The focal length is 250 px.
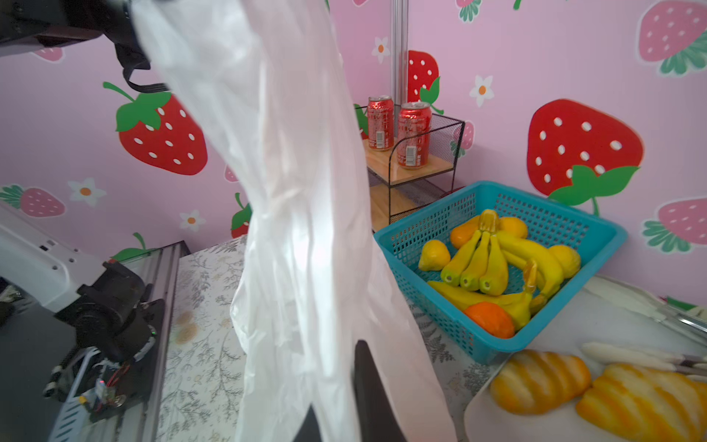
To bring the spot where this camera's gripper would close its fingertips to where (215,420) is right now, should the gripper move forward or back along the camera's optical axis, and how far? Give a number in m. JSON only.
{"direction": "forward", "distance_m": 0.241}

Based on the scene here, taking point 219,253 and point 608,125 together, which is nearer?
point 608,125

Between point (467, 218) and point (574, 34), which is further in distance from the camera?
point (467, 218)

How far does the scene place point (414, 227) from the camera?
1.637 feet

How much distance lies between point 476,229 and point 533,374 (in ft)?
0.92

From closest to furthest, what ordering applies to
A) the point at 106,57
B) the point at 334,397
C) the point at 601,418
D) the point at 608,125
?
1. the point at 334,397
2. the point at 601,418
3. the point at 608,125
4. the point at 106,57

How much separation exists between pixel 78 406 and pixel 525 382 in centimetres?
60.7

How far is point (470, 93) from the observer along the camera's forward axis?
60.1 centimetres

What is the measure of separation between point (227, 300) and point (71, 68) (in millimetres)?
512

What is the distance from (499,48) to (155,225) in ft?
2.96

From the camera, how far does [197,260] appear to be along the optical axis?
0.62 m

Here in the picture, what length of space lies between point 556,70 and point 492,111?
0.13 m

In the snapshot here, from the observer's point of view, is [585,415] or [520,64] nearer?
[585,415]

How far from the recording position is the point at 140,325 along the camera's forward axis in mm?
415

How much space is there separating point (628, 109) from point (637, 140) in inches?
1.82

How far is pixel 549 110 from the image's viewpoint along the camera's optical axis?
18.40 inches

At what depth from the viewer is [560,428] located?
0.951ft

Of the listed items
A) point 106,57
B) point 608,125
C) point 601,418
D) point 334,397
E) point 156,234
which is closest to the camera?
point 334,397

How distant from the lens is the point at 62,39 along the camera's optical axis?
0.778 ft

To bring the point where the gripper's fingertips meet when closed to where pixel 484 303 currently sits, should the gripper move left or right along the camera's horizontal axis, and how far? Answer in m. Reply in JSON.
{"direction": "right", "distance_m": 0.190}

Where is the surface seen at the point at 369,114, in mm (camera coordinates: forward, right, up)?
(597, 49, 227)

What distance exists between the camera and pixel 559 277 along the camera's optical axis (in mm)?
400

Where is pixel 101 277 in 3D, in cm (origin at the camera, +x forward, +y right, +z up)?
(35.8, -36.0, -8.4)

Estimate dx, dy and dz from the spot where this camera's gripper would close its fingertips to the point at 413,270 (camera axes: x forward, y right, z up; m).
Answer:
(0.419, 0.133, -0.056)

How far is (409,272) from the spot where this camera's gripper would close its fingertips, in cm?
29.8

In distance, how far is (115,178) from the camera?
569 mm

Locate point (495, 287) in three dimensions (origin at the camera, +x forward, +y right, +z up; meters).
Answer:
(0.378, 0.224, -0.103)
